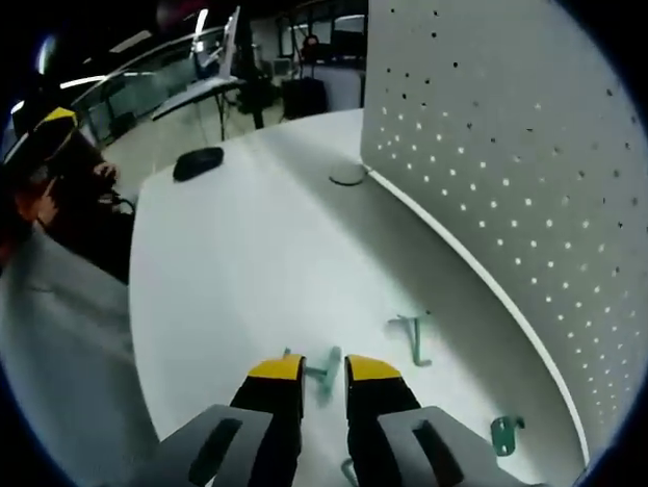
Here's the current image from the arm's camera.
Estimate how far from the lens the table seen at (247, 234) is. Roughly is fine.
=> 23 cm or so.
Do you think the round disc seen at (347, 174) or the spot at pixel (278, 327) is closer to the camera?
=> The spot at pixel (278, 327) is nearer.
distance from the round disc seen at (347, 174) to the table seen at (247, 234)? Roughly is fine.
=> The distance is about 16 cm.
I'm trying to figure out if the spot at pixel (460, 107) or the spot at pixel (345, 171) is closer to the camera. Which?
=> the spot at pixel (460, 107)
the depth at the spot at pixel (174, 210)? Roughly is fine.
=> 27 cm.
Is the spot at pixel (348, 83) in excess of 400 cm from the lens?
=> no
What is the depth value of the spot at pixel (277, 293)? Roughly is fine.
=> The camera is 19 cm from the spot at pixel (277, 293).
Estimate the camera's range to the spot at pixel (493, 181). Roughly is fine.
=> Maybe 14 cm.
